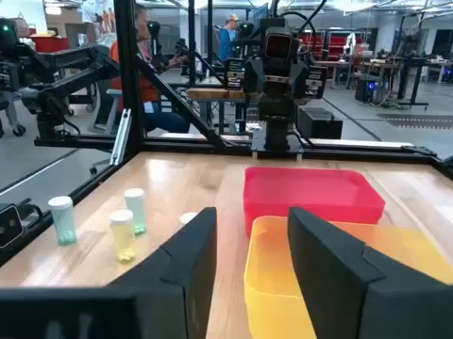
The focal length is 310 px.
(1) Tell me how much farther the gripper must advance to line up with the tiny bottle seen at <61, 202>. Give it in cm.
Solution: 25.2 cm or so.
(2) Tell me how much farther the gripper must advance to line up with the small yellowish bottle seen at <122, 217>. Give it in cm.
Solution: 23.6 cm or so.
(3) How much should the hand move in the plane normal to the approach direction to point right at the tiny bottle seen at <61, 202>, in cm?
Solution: To line the gripper up with the tiny bottle seen at <61, 202> in its own frame, it should move 22.5 cm to the left and 11.9 cm down.
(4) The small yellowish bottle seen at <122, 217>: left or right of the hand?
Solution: That's left.
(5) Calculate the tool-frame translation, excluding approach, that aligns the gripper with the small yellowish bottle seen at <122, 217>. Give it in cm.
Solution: Move the gripper 14.4 cm to the left and 13.1 cm down.
